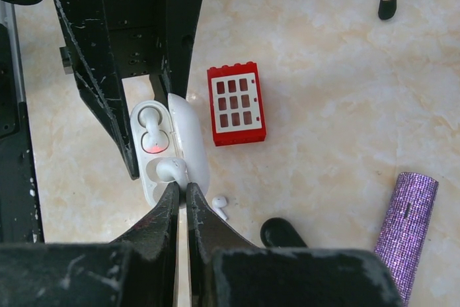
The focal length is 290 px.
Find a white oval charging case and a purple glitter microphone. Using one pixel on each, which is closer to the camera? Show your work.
White oval charging case: at (179, 124), depth ≈ 15.9 cm
Purple glitter microphone: at (409, 211), depth ≈ 29.3 cm
Comparison: 15.9 < 29.3
Closer to the camera: white oval charging case
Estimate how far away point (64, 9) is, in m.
0.131
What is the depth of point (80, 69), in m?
0.181
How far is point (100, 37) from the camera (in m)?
0.144
